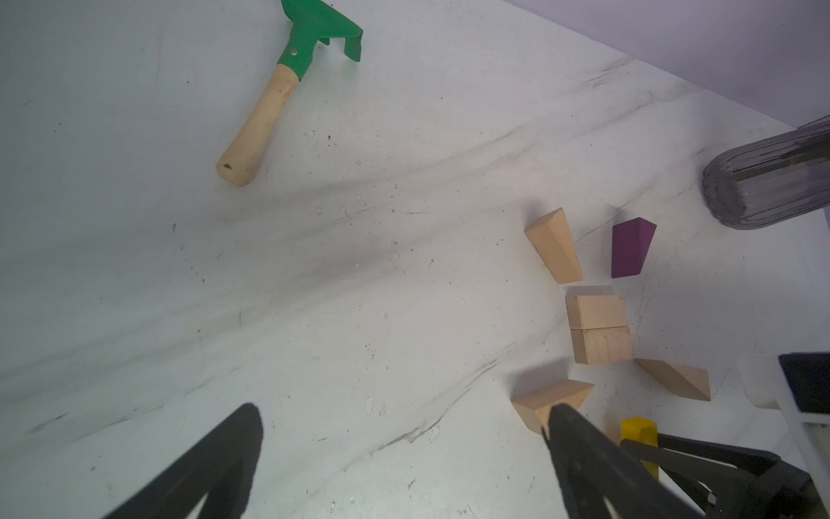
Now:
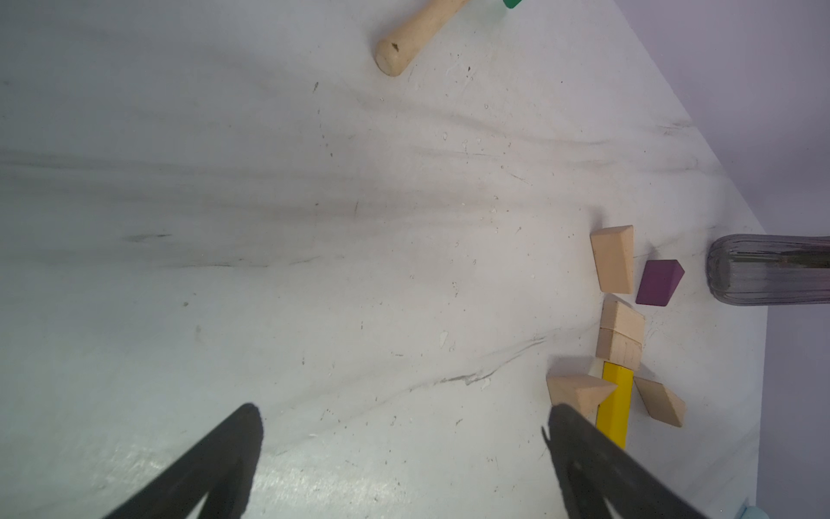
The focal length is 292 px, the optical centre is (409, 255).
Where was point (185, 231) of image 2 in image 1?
[79, 404]
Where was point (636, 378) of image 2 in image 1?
[638, 360]
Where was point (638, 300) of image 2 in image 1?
[614, 273]
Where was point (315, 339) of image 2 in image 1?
hidden
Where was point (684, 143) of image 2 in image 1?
[626, 82]
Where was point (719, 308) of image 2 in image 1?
[740, 237]
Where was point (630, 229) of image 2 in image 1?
[559, 213]
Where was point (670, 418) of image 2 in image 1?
[694, 392]
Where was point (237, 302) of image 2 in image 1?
[141, 448]
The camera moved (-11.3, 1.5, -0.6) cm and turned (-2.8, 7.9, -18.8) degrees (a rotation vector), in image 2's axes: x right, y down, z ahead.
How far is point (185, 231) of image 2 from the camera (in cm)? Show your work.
In image 1: (79, 404)
Lens distortion: small, but non-square pixels can throw off triangulation
Depth ≈ 14.5 cm
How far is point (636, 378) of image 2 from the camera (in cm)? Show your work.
In image 1: (638, 360)
Lens distortion: small
Corrected for the turn = (638, 360) rotated by (2.8, -7.9, 18.8) degrees = (538, 391)
Shift in x = 538 - 636 = -98 px
Pixels from centre = 538 - 409 = 129 px
Depth = (focal length × move right - pixels from centre × move ahead) / shift = (292 × (-11.3) - 129 × (-0.6)) / (-98) = (-3299.6 - (-77.4)) / (-98) = -3222.2 / (-98) = 32.9 cm
